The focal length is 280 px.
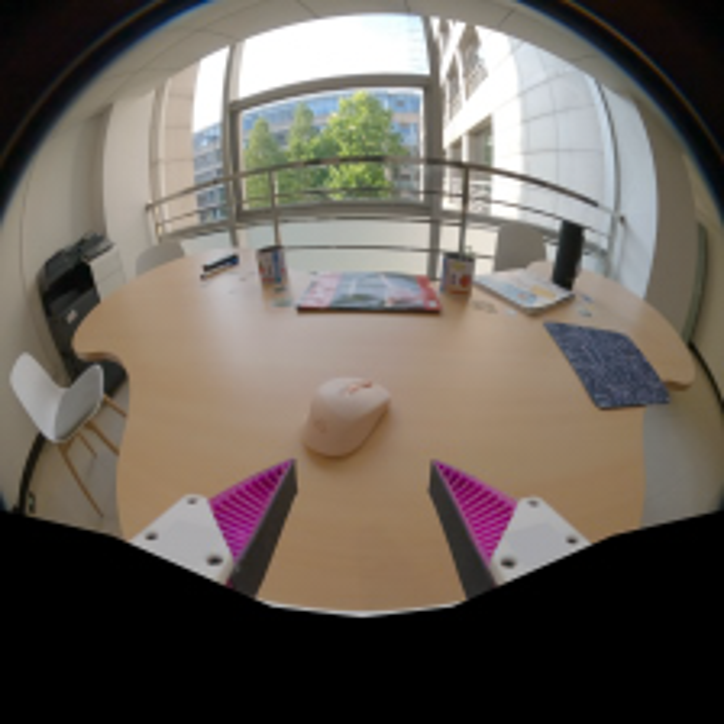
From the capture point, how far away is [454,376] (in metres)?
0.370

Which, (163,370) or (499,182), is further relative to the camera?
(499,182)

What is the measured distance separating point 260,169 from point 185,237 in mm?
1030

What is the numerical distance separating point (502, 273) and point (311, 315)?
540 mm

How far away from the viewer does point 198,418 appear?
0.312m

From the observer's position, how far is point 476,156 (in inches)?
57.54

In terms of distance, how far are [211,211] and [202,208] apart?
0.118 m

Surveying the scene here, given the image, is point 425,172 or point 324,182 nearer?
point 425,172

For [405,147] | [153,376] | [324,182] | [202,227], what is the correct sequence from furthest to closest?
[202,227] → [324,182] → [405,147] → [153,376]

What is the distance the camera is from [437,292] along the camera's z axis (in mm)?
593

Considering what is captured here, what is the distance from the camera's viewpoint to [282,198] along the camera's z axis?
177.7 cm

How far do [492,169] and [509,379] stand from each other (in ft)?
5.620

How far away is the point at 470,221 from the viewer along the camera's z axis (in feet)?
5.476

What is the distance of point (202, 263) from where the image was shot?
0.923m

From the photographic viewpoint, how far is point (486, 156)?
1.457m

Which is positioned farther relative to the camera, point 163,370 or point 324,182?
point 324,182

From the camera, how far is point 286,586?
6.50 inches

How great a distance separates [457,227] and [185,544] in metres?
2.020

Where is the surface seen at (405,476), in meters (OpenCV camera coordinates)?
(0.042, 0.111, 0.255)

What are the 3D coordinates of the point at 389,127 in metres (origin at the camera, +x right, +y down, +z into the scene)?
(0.176, -1.520, 1.355)

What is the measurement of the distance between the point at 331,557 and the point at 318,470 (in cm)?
9.2

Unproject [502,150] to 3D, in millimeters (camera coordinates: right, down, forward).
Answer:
(1085, -1631, 1499)

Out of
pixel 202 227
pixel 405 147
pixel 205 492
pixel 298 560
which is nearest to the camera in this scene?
pixel 298 560
